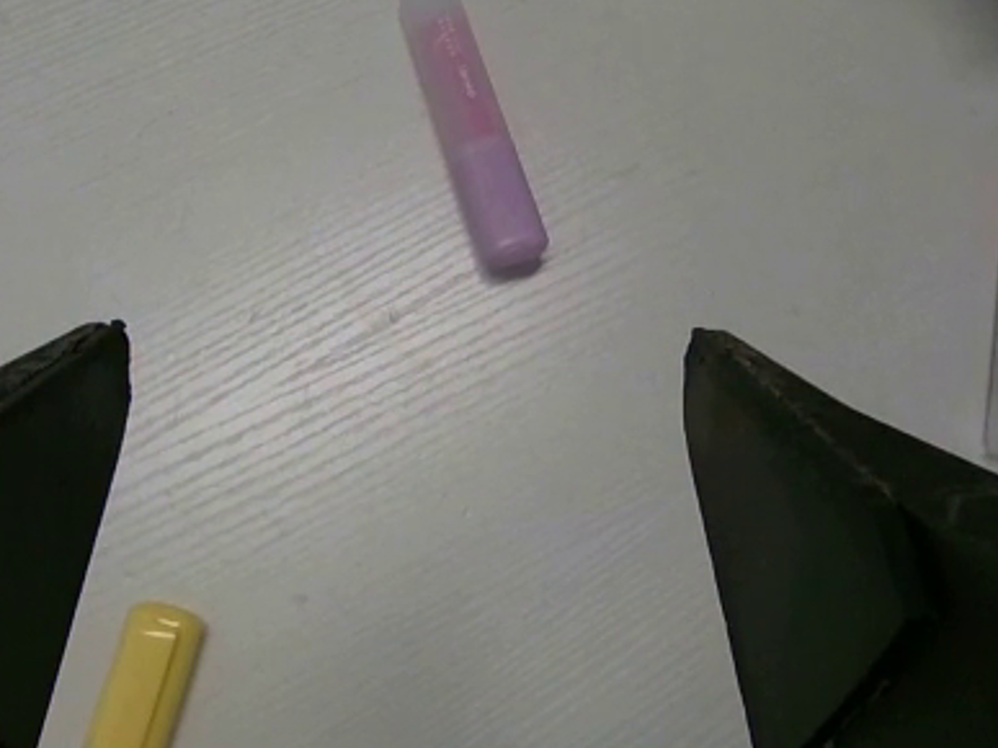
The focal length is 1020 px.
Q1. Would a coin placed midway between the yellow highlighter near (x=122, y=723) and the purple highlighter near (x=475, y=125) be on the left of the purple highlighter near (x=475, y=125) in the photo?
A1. yes

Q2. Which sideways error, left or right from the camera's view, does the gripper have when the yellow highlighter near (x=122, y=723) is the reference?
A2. right

